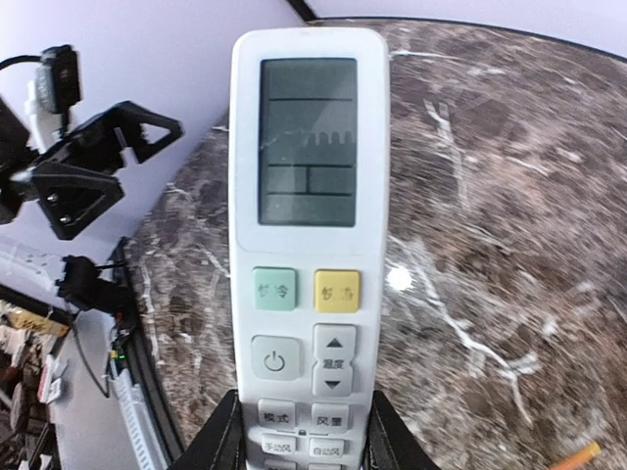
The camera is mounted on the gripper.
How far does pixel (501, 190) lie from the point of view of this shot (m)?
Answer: 0.280 metres
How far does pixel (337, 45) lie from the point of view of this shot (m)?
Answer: 0.063 metres
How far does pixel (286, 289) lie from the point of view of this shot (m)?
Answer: 0.072 metres
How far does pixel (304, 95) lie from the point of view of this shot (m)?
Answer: 0.066 metres
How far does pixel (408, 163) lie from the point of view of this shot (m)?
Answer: 0.357 metres
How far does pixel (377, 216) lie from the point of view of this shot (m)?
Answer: 0.068 metres
